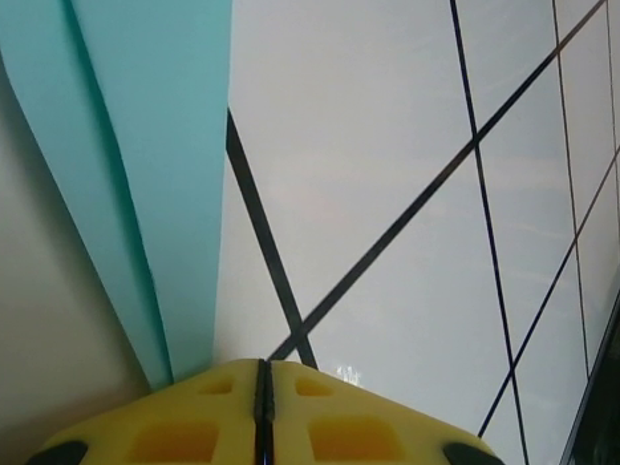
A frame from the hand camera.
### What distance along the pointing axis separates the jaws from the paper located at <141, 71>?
Approx. 0.8 centimetres.

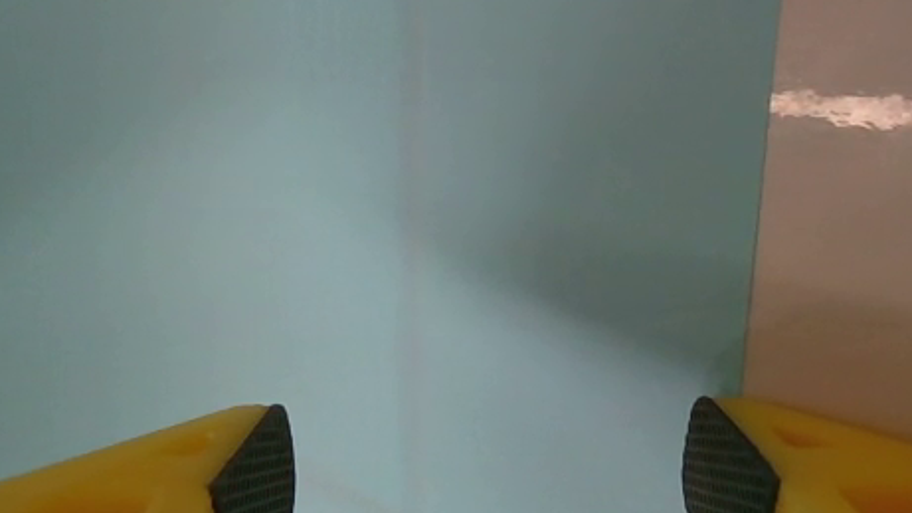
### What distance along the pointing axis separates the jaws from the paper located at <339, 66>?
Approx. 5.2 centimetres.

